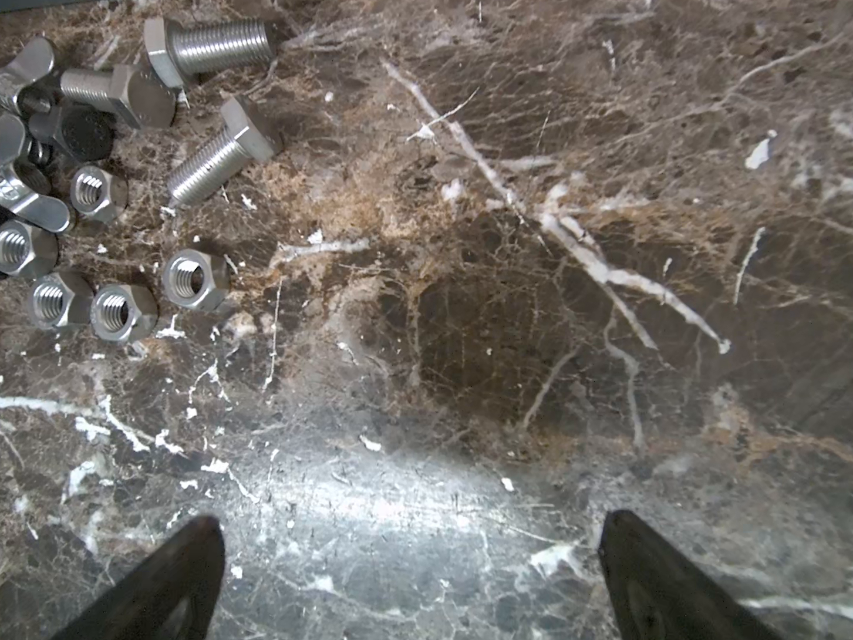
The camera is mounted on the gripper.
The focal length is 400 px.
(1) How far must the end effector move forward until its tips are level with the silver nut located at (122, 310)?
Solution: 4.2in
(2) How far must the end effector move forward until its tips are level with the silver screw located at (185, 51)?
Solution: 5.2in
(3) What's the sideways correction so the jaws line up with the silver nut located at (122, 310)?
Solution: 5.5in to the left
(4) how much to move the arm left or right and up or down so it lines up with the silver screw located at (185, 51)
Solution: 3.9in to the left; 4.1in up
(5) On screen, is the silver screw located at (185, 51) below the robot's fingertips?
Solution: no
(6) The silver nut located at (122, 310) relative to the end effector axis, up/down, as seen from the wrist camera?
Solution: 0.1in up
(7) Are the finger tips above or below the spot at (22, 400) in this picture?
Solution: below
